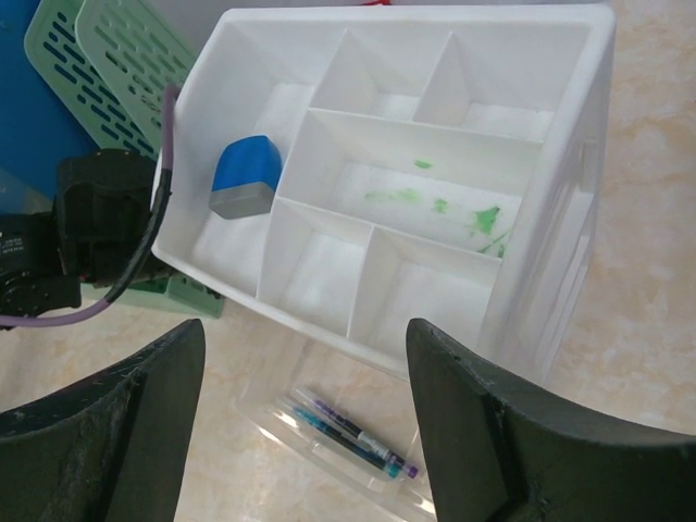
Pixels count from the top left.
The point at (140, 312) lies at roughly 612 mm from the camera.
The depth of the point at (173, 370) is 110 mm.
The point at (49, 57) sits 421 mm from the camera.
